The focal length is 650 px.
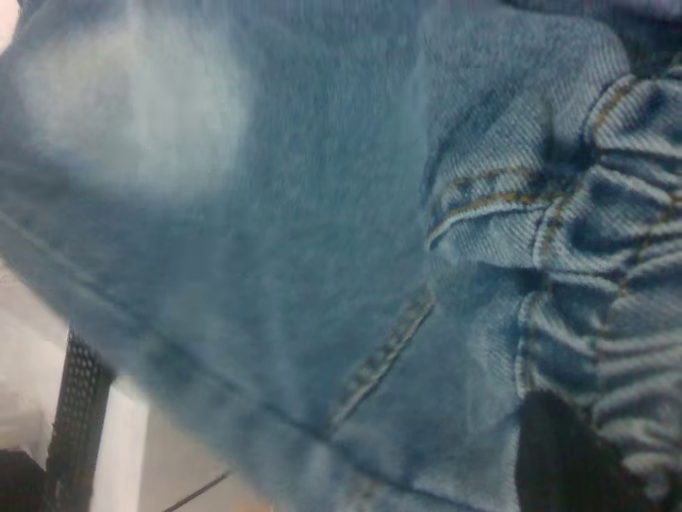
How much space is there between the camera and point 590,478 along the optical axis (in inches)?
3.62

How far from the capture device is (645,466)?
0.376 feet

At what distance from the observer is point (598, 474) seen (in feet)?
0.31
